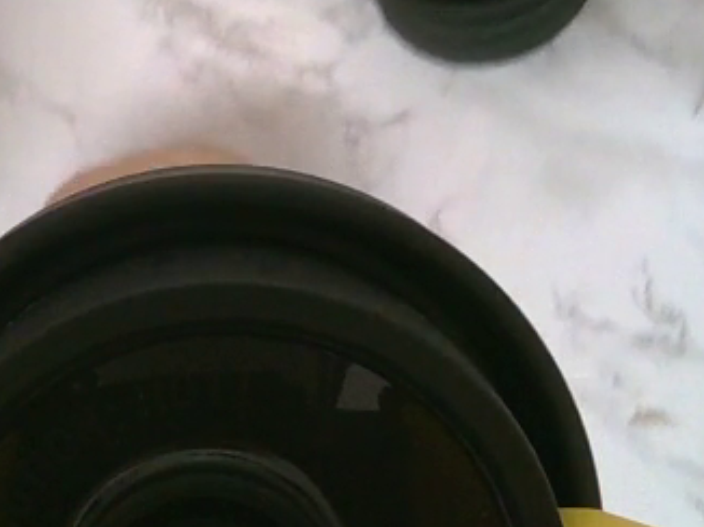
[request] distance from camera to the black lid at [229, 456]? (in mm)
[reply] 80 millimetres
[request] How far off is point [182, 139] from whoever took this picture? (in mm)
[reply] 378 millimetres
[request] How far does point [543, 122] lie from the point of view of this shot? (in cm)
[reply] 34.8 centimetres
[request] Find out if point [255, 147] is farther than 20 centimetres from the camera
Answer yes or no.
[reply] yes
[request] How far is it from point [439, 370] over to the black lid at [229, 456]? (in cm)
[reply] 2.1 centimetres
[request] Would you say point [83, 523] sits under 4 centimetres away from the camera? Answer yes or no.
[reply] no
